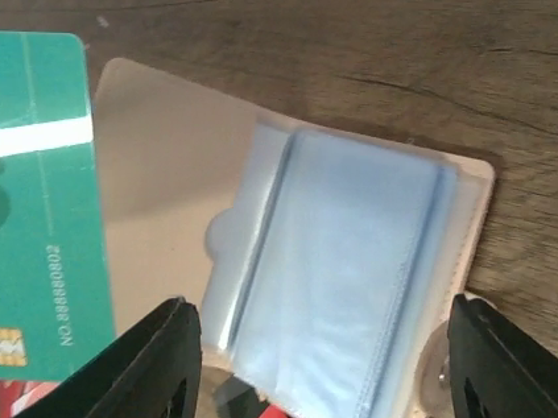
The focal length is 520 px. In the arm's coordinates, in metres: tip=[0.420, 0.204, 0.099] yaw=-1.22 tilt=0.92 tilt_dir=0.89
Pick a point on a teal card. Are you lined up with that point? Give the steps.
Teal card: at (3, 289)
Where the gripper would land, going straight down: (470, 325)
Gap right in the picture ≈ -0.071 m
Gap up in the picture ≈ 0.008 m
Picture right, in the arm's axes = (cos(yaw), sin(yaw)) = (cos(-1.22), sin(-1.22)) = (0.344, -0.939)
Picture up, in the arm's axes = (-sin(yaw), cos(yaw)) = (0.939, 0.344)
Move = gap right × picture right + gap up × picture up = -0.071 × (0.344, -0.939) + 0.008 × (0.939, 0.344) = (-0.017, 0.069) m
New position = tip + move = (0.420, 0.204) + (-0.017, 0.069) = (0.403, 0.273) m
Length of the move = √((-0.017)² + 0.069²) = 0.071 m
Lined up (within 0.02 m)? 0.071 ≥ 0.02, so no
